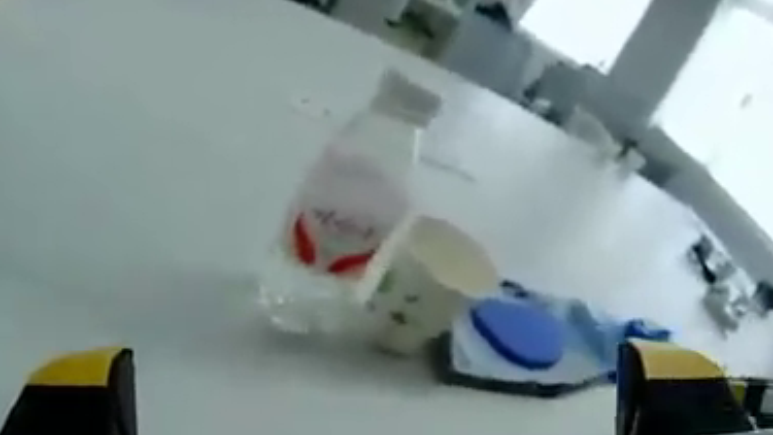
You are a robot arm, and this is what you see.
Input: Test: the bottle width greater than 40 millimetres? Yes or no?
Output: Yes
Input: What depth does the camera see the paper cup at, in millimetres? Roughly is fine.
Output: 261
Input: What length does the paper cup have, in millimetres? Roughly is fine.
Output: 88
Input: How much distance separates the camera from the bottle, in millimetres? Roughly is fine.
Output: 216
